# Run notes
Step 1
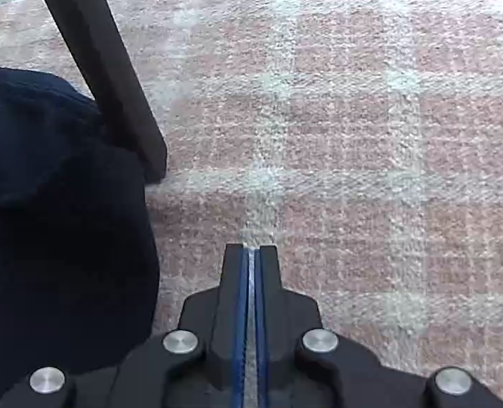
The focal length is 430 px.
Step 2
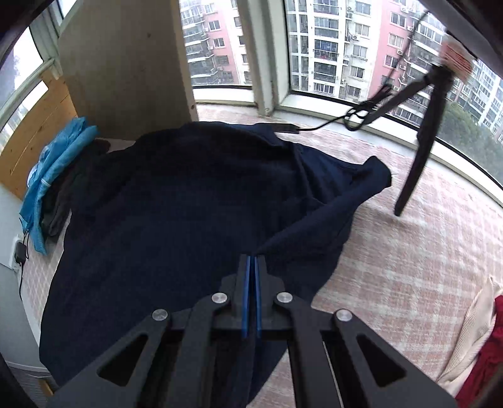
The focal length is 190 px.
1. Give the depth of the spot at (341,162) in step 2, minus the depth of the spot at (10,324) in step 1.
7.9 centimetres
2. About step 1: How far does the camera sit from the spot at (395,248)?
around 12.7 centimetres
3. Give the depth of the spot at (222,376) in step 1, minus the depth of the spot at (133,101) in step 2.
-20.5 centimetres
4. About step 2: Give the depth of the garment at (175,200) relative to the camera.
around 21.9 centimetres
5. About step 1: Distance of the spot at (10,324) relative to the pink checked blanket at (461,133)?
around 17.3 centimetres
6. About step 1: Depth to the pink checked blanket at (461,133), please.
around 13.4 centimetres
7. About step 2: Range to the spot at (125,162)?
around 25.9 centimetres
